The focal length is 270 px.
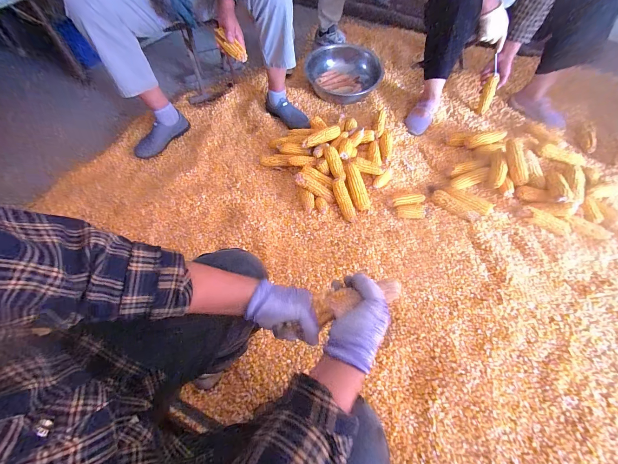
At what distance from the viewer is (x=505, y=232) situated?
0.865 metres

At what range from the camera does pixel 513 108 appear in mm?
1223

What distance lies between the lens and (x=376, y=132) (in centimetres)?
109.0

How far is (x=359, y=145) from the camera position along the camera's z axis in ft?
3.575

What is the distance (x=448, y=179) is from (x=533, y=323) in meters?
0.525

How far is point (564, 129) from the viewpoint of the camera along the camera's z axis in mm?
1082

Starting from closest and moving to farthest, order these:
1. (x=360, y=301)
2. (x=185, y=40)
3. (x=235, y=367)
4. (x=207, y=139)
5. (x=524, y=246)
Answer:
(x=360, y=301) < (x=235, y=367) < (x=524, y=246) < (x=207, y=139) < (x=185, y=40)

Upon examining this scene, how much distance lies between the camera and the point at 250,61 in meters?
1.454

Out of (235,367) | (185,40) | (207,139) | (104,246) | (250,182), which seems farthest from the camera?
(185,40)

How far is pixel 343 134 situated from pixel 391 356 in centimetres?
81.3

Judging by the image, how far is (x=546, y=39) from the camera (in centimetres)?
107.4

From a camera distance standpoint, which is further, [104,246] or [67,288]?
[104,246]

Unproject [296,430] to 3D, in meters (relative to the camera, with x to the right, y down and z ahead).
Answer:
(-0.012, 0.191, 0.261)

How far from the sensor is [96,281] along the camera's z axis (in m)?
0.290

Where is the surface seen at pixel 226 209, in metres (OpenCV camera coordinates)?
(-0.289, -0.079, 0.950)

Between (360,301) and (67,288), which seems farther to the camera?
(360,301)

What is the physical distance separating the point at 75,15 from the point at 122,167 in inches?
19.36

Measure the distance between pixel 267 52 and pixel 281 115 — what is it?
0.241 m

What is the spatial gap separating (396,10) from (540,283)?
195.2cm

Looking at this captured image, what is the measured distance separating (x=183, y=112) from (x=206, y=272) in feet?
3.773

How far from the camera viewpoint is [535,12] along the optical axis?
39.53 inches

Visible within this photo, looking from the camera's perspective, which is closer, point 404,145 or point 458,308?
point 458,308

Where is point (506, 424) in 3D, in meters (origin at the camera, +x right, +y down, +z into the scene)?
(0.447, 0.434, 0.613)
